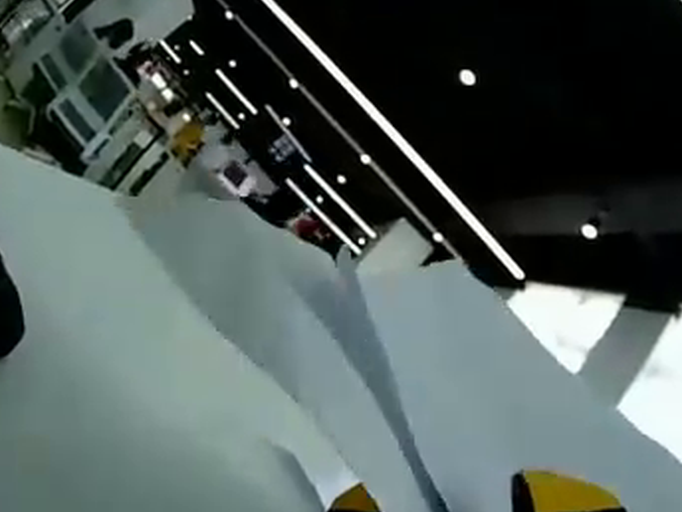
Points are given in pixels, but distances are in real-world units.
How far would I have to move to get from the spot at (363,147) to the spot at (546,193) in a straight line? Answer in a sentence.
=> Going straight from the spot at (363,147) to the spot at (546,193) covers 278 cm.
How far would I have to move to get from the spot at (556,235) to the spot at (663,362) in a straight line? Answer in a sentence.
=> Going straight from the spot at (556,235) to the spot at (663,362) covers 163 cm.
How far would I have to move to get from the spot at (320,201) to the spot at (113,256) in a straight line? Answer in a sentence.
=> Going straight from the spot at (320,201) to the spot at (113,256) covers 635 cm.
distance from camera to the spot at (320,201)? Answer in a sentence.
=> The distance between the lens and the spot at (320,201) is 662 cm.
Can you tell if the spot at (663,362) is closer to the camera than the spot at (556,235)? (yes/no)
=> yes
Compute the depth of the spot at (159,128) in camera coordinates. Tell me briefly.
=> The scene depth at the spot at (159,128) is 312 cm.
